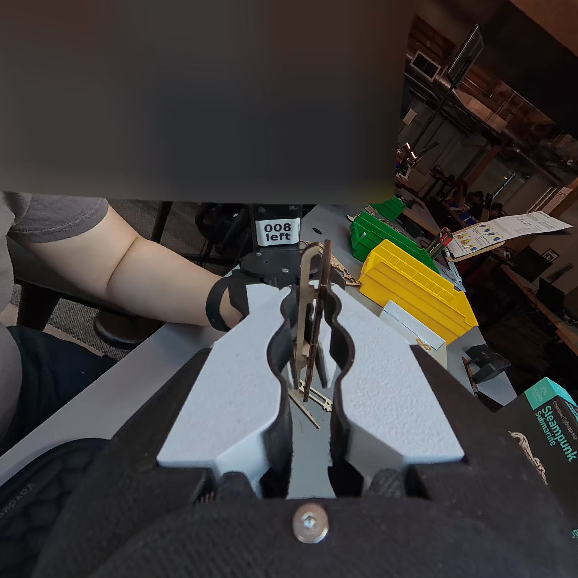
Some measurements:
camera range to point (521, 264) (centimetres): 428.7
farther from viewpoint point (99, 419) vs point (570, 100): point (570, 100)
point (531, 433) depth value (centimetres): 37.4
